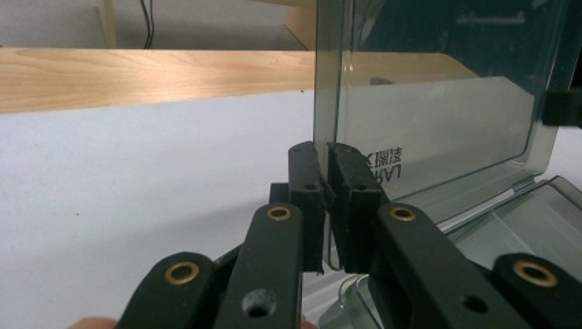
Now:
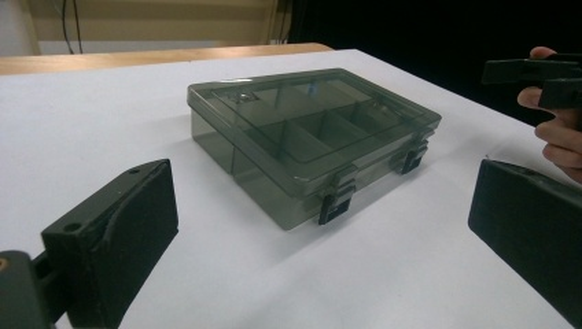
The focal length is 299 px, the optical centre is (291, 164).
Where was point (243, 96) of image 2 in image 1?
hidden
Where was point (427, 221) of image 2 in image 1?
out of view
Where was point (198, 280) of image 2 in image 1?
out of view
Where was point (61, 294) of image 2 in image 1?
on the gripper
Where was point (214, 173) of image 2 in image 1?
out of view
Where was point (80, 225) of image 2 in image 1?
on the gripper
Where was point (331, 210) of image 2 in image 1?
out of view
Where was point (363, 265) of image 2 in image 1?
out of view
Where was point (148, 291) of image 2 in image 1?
out of view
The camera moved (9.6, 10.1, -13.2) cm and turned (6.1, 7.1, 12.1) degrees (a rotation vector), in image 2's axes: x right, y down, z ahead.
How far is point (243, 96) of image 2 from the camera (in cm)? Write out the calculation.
In image 1: hidden, so can't triangulate
Depth ≈ 24.8 cm
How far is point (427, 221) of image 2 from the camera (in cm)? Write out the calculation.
In image 1: out of view, so can't triangulate
Depth ≈ 23.6 cm
